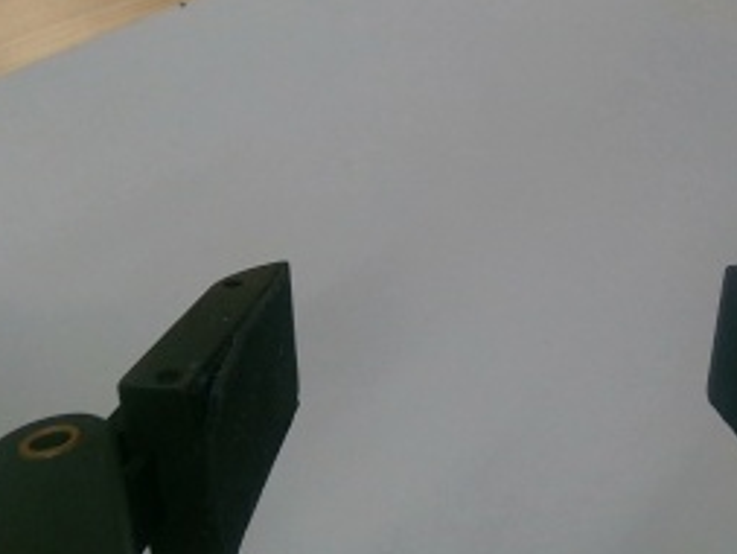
For this image, determine the depth of the point at (499, 193). 0.292m.
the point at (91, 374) further than 0.1m from cam
Answer yes or no. Yes.
How much greater is the camera distance to the point at (423, 33) than to the point at (589, 386)? 0.106m.
Which one is more in the foreground, the point at (83, 427) or the point at (91, 220)? The point at (83, 427).
In three-dimensional space, how far apart are the point at (423, 33) and the point at (91, 374)? 0.240m.
